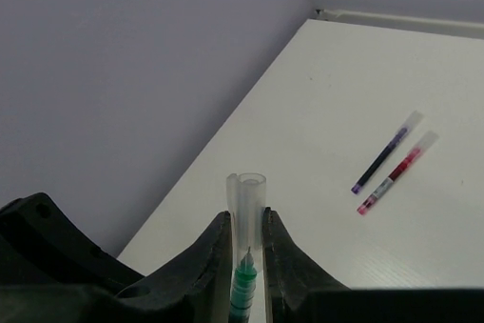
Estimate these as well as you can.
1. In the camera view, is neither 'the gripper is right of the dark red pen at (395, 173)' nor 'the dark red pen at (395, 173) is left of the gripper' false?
No
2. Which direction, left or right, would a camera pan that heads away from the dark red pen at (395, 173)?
Left
